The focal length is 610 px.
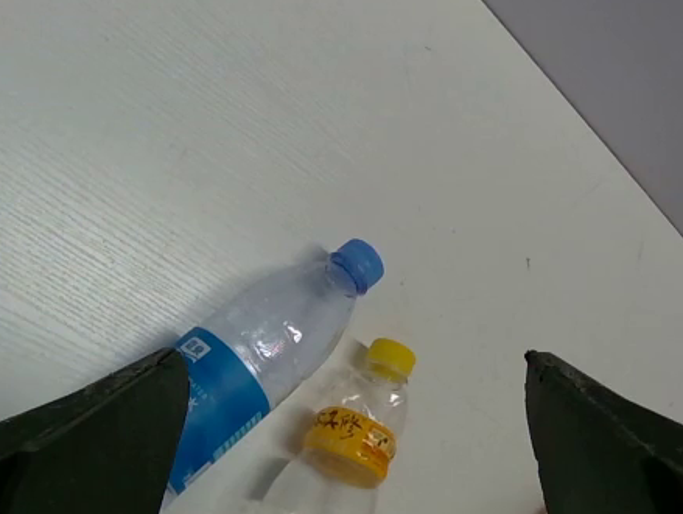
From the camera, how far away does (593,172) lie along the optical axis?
0.586 meters

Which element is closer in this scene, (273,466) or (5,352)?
(5,352)

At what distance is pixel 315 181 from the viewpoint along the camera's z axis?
0.418 meters

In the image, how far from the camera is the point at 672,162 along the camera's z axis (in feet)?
1.924

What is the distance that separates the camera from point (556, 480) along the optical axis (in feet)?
0.389

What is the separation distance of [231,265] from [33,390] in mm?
127

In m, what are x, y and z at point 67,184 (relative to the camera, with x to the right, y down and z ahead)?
(-0.146, -0.038, 0.336)

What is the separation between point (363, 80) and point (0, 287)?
10.71 inches

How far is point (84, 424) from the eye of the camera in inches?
3.90

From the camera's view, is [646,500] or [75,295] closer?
[646,500]

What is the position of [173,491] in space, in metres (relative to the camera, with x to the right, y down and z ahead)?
(-0.080, 0.112, 0.290)

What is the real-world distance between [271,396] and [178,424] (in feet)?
0.595

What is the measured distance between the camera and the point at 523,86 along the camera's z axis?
0.544m

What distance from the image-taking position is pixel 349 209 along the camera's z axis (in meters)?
0.430

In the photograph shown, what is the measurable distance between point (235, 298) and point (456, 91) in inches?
10.14

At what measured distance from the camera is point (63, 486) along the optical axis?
93 millimetres

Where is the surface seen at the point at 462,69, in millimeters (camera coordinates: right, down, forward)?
(100, -153, 505)

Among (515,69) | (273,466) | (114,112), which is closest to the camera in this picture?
(114,112)

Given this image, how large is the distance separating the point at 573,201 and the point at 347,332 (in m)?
0.279

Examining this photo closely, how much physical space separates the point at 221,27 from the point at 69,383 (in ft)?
0.762

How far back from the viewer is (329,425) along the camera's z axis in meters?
0.360

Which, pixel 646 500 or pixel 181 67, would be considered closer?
pixel 646 500

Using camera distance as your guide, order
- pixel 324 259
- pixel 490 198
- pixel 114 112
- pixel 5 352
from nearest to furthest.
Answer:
1. pixel 5 352
2. pixel 114 112
3. pixel 324 259
4. pixel 490 198
